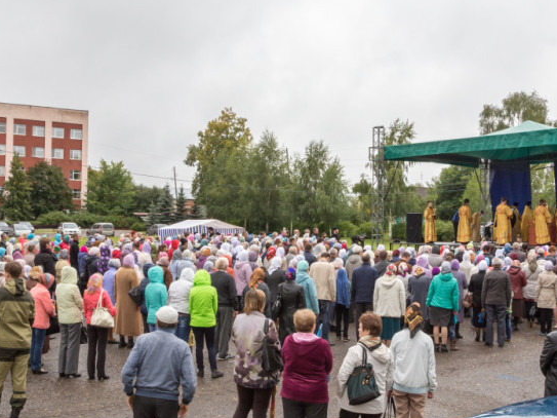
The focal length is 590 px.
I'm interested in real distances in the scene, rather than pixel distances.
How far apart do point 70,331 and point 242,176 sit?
36.7m

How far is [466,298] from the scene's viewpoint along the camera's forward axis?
1194cm

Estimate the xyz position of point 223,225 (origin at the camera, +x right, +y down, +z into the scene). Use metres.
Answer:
(-2.93, 0.87, 31.07)

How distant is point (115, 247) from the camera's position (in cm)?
1592

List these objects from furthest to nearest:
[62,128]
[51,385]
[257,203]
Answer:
[62,128] → [257,203] → [51,385]

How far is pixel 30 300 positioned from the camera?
21.6 ft

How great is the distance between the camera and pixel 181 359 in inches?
189

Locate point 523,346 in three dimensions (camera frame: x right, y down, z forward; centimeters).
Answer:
(445, 250, 1070)

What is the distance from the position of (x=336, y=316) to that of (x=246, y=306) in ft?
18.3

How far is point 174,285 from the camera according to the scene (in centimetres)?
859

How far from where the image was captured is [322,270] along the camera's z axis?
1037 centimetres

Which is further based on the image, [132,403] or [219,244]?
[219,244]

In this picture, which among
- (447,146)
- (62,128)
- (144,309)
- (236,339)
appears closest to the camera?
(236,339)

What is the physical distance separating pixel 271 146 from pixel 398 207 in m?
11.1

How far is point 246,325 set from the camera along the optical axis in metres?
5.66

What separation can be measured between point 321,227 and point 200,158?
711 inches

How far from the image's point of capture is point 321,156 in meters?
44.7

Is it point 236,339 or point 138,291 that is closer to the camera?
point 236,339

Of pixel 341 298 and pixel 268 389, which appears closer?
pixel 268 389

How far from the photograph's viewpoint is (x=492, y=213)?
2546 centimetres

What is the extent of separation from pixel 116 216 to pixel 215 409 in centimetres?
5435

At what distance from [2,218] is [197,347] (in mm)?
56009

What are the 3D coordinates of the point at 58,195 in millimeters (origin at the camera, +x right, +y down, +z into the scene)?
(-22156, -1344, 59243)
